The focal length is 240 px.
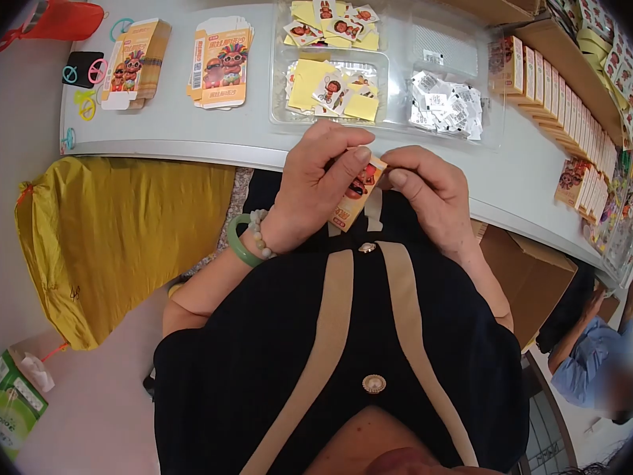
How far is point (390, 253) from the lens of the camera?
222mm

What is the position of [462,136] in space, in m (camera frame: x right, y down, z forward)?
(0.206, -0.144, 0.278)

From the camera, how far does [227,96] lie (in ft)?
0.896

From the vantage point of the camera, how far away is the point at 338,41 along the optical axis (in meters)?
0.230

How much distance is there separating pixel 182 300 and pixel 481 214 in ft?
1.664

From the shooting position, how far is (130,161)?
44.4cm

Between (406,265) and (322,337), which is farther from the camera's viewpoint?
(406,265)

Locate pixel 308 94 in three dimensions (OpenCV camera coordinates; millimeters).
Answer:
(-10, -181, 268)

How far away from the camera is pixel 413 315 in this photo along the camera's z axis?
0.183m

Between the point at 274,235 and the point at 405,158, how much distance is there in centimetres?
14.3

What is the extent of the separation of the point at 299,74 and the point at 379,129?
0.127m

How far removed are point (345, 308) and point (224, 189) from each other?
88.1 centimetres

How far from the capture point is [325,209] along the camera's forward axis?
217mm

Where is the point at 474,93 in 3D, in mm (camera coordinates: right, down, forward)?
(228, -210, 250)

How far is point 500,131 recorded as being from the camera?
0.238 m

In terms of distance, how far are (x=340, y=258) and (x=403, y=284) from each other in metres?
0.061

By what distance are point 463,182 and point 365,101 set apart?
164 mm

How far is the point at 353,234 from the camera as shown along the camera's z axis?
11.09 inches

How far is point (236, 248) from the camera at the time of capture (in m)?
0.253
